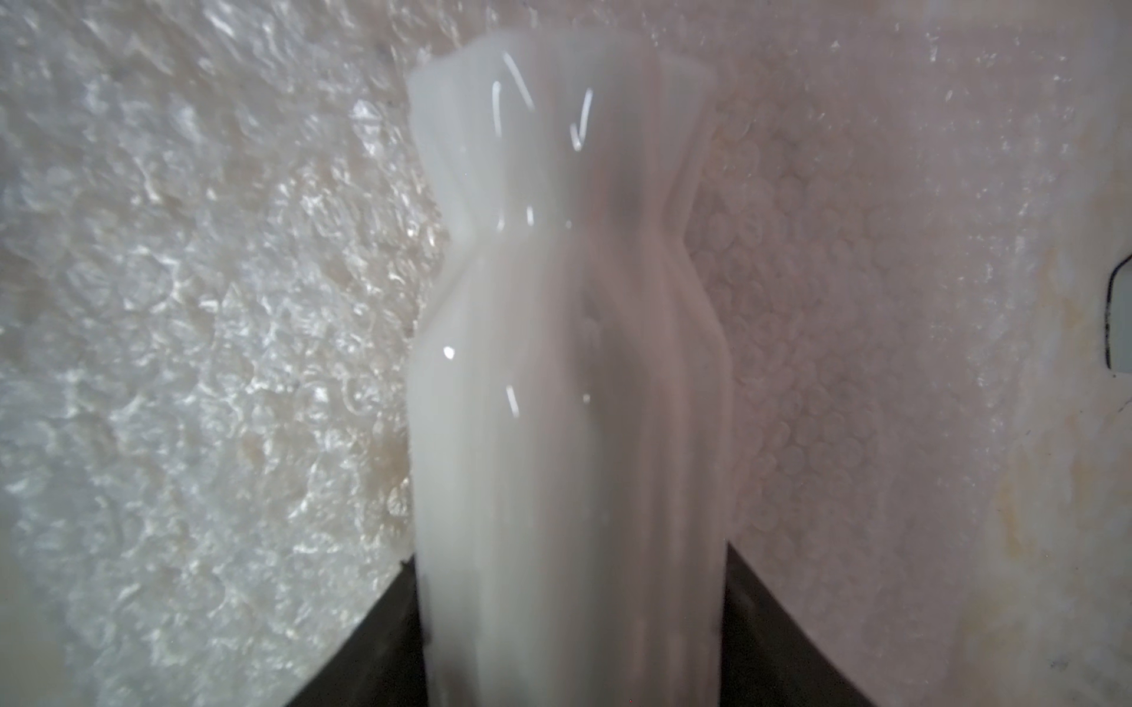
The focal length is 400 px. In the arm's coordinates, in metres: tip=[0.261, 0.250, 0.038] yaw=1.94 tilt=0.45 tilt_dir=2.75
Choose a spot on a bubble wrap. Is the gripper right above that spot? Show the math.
Bubble wrap: at (221, 246)
Where the gripper would land: (545, 516)
Gap right in the image: about -0.071 m
Gap up in the image: about 0.071 m
Image right, in the arm's axes = (cos(yaw), sin(yaw)) = (cos(1.94), sin(1.94)) = (-0.361, 0.933)
Image up, in the arm's axes = (-sin(yaw), cos(yaw)) = (-0.933, -0.361)
Move = gap right * image right + gap up * image up = -0.071 * (-0.361, 0.933) + 0.071 * (-0.933, -0.361) = (-0.041, -0.092) m
New position = tip + move = (0.261, 0.250) + (-0.041, -0.092) = (0.220, 0.158) m
Distance to move = sqrt((-0.041)^2 + (-0.092)^2) = 0.101 m
Lined up (within 0.02 m)? 0.101 >= 0.02, so no
